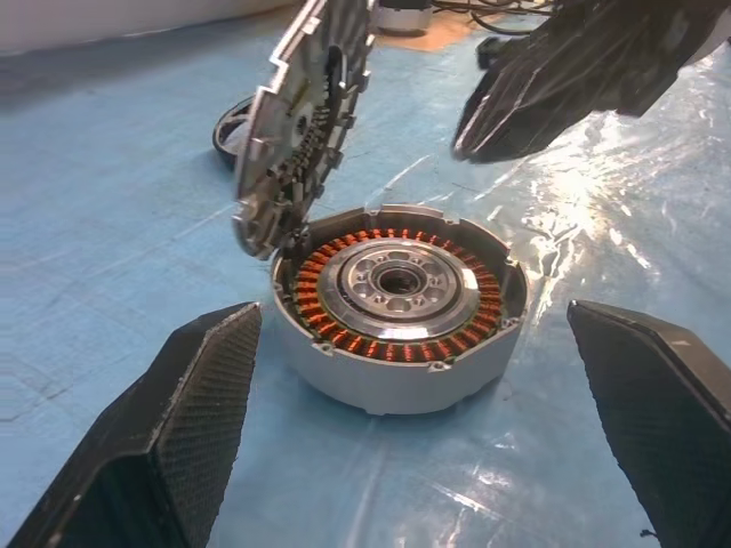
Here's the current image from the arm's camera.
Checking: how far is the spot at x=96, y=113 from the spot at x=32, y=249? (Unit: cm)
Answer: The distance separating the spot at x=96, y=113 and the spot at x=32, y=249 is roughly 19.8 centimetres.
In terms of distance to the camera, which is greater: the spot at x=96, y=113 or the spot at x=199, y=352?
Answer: Ranking the spot at x=96, y=113 and the spot at x=199, y=352 by depth, the farther comes out as the spot at x=96, y=113.
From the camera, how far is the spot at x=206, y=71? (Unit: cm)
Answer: Measured from the camera, the spot at x=206, y=71 is 46.6 centimetres away.
